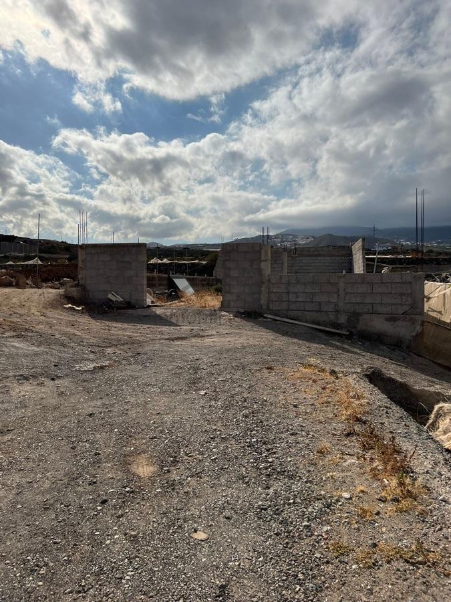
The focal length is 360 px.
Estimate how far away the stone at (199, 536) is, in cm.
234.6
